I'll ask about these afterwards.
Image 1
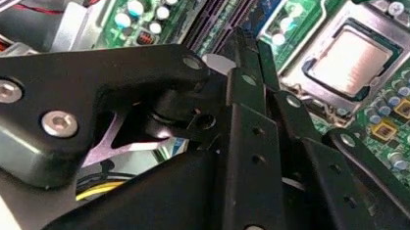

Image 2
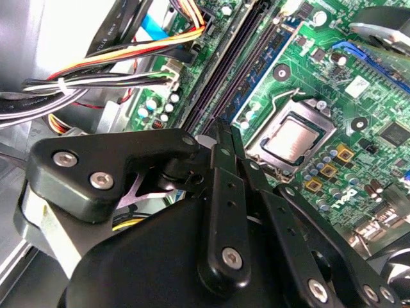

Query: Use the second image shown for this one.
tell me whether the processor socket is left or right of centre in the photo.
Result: right
